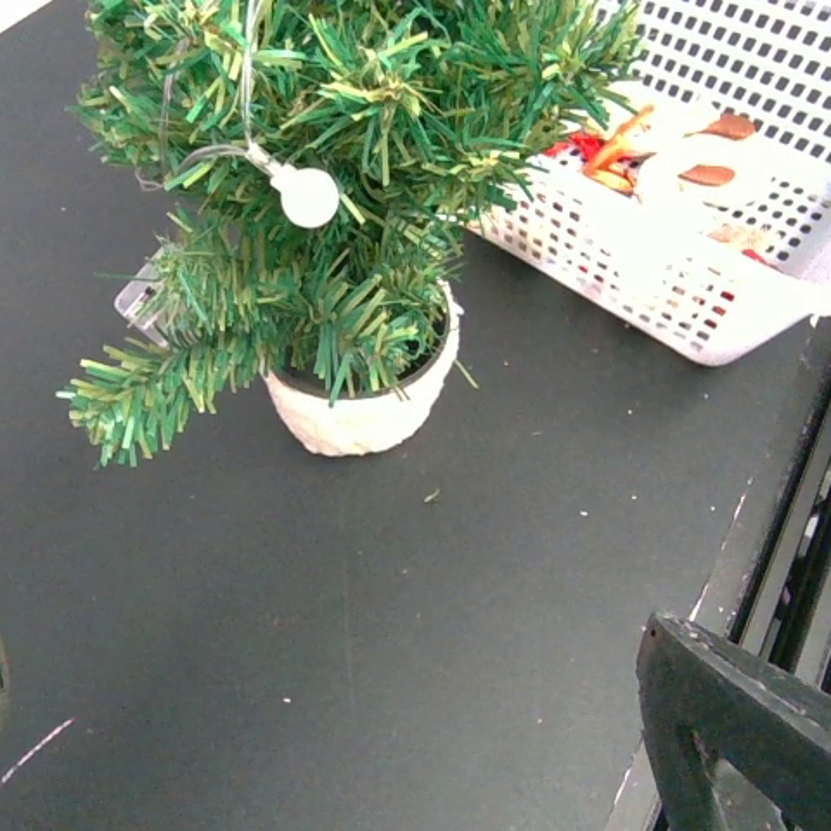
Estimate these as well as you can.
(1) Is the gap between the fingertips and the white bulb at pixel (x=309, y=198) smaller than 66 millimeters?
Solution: nope
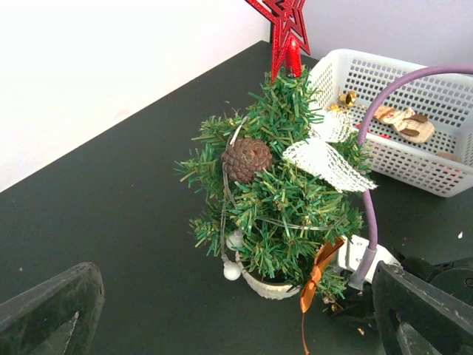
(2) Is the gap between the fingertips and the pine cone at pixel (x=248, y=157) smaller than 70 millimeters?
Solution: nope
